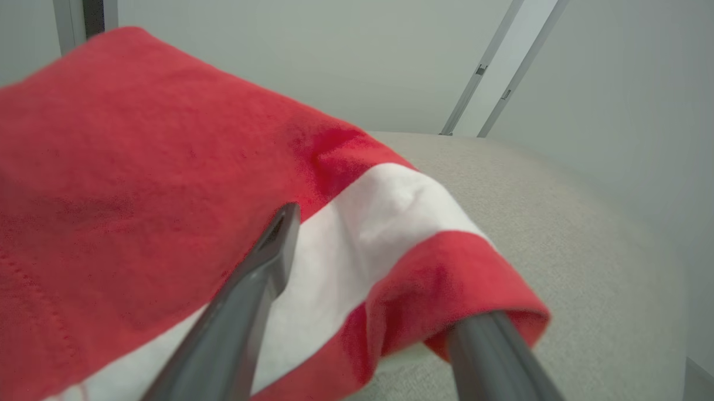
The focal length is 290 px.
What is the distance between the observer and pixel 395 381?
155 mm

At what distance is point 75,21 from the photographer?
381mm

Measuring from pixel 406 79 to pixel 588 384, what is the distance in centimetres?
83.4

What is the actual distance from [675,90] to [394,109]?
2.218 ft

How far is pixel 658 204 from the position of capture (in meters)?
0.610

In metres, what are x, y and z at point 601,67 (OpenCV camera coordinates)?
(0.676, -0.370, 0.760)

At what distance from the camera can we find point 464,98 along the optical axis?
1.110m

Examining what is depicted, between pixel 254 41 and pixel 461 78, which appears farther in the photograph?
pixel 461 78

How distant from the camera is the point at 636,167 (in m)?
0.649

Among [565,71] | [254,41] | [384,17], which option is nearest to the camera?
[254,41]

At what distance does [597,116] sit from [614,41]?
8.53 inches

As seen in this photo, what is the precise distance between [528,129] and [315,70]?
2.401 ft

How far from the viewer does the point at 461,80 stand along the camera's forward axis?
3.387 feet

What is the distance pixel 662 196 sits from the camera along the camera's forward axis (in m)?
0.604

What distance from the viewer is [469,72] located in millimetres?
1031

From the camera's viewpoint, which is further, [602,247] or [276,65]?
[276,65]

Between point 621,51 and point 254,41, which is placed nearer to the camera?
point 254,41

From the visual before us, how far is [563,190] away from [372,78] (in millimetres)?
537

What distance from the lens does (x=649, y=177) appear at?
62.3 centimetres

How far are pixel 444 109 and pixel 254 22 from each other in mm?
762

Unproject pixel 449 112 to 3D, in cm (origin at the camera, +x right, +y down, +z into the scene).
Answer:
(36.0, -34.7, 111.6)

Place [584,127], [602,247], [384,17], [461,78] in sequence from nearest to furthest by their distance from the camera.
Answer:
[602,247]
[384,17]
[584,127]
[461,78]

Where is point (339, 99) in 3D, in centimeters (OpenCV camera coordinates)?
(-4.7, -27.2, 76.6)
